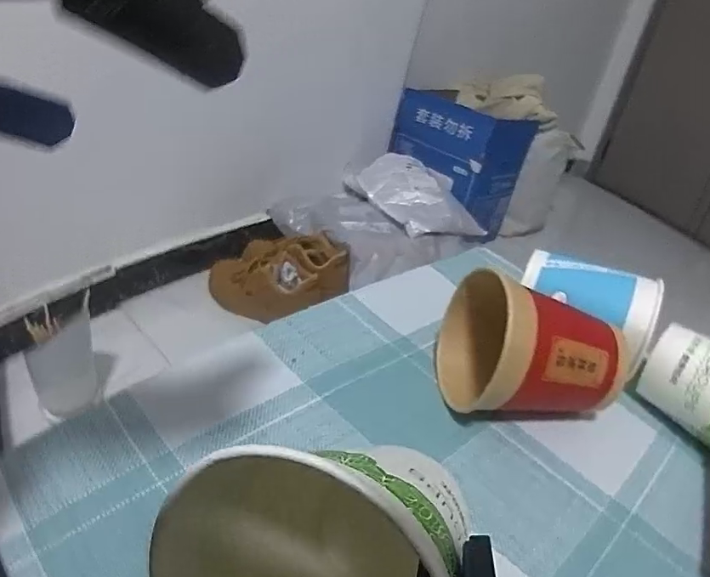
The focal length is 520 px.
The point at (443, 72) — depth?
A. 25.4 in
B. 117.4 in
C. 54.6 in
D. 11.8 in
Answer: C.
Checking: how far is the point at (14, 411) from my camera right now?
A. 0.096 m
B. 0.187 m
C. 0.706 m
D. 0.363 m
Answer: C.
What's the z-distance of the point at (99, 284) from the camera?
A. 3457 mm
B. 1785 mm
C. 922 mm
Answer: C.
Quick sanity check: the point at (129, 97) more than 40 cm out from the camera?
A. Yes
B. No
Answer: A.
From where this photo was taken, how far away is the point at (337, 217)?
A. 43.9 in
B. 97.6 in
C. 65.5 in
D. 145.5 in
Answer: A.
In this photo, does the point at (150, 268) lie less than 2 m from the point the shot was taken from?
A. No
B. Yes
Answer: B.
